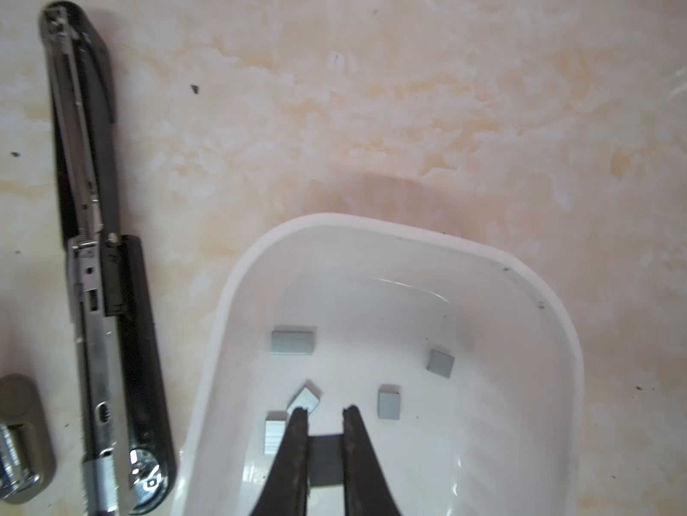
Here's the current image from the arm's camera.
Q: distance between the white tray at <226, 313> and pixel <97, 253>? 0.094m.
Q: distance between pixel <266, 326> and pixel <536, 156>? 0.223m.
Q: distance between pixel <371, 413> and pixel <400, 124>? 0.184m.
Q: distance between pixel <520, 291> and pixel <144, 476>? 0.218m.
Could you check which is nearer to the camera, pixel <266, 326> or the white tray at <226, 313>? The white tray at <226, 313>.
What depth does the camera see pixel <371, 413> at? 0.183m.
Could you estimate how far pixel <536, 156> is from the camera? 0.222m.
